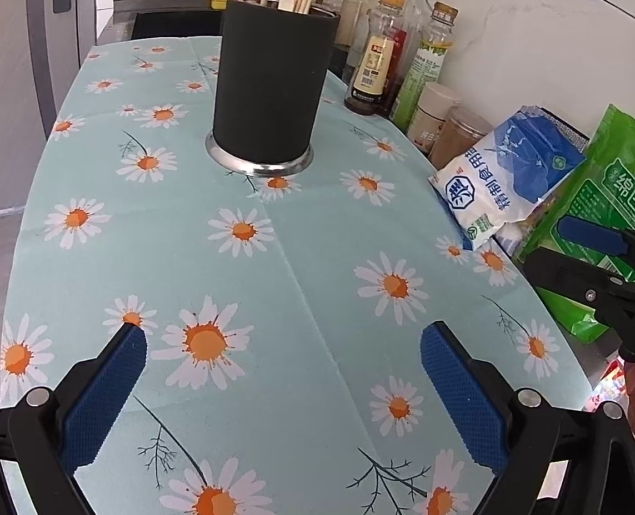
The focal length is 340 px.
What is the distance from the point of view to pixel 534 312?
0.983 ft

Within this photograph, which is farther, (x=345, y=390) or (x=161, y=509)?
(x=345, y=390)

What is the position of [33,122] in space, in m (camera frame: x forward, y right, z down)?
(0.931, -1.121, -0.520)

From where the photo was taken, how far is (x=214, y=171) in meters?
0.323

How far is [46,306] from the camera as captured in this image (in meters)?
0.186

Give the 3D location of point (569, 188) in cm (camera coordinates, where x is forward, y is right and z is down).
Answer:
(28.6, 26.9, -6.5)

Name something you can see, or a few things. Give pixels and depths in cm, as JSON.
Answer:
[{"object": "pale spoon handle", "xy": [285, 3], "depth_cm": 27.7}, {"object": "daisy tablecloth", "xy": [284, 282], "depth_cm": 25.7}]

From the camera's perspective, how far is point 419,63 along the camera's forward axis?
410 millimetres

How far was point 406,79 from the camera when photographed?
0.436 meters

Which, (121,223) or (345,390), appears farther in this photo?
(121,223)

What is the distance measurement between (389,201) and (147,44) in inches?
24.08

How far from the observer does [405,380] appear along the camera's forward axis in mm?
226

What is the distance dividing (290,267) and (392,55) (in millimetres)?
368

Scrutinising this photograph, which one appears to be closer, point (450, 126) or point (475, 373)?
point (475, 373)

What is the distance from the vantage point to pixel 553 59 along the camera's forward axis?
11.10 inches

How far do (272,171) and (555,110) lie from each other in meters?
0.341

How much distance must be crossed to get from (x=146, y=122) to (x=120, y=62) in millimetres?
266

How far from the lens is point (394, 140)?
45.7 centimetres
